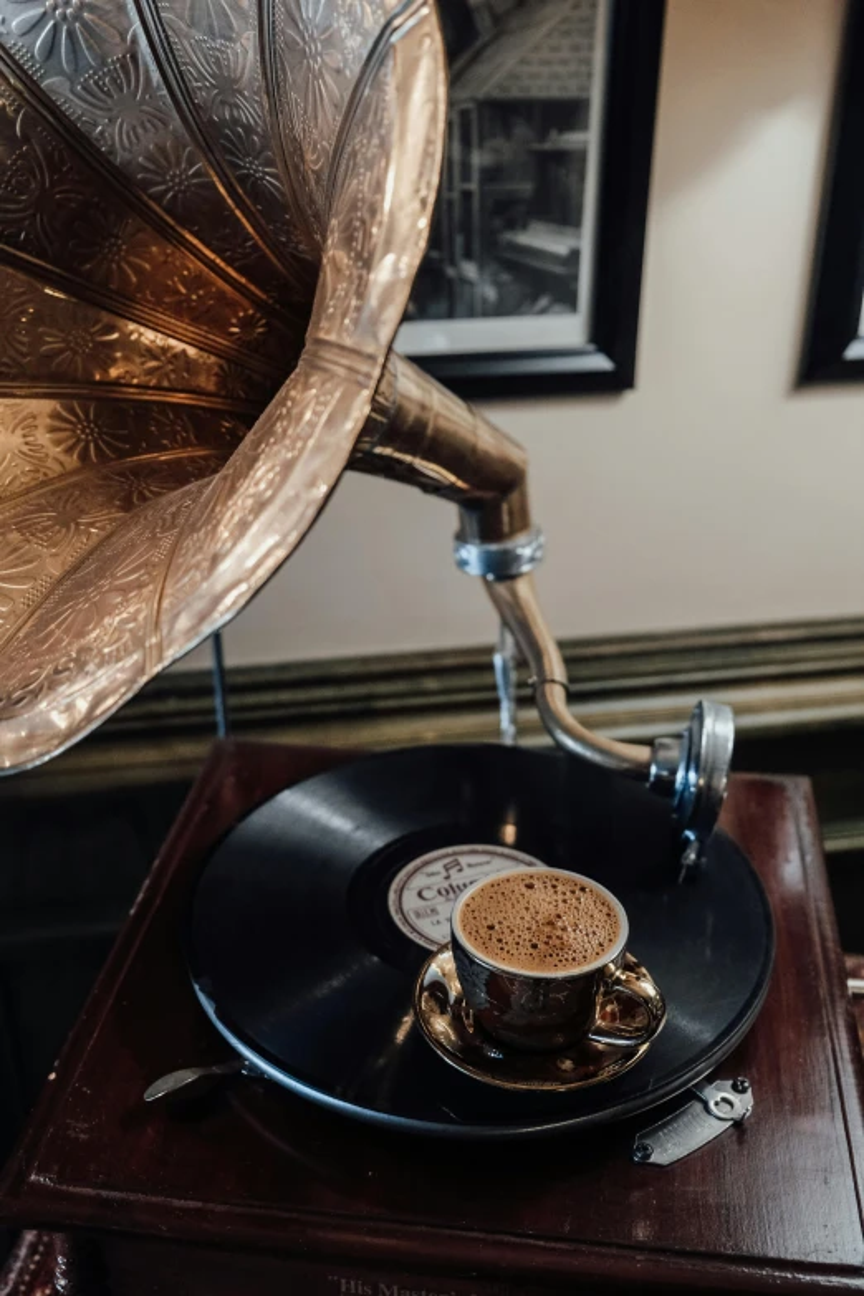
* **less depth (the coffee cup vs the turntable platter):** the coffee cup
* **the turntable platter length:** 26.7 centimetres
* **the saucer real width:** 8.8 centimetres
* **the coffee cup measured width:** 7.3 centimetres
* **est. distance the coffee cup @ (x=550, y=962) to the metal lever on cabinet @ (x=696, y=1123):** 8.5 centimetres
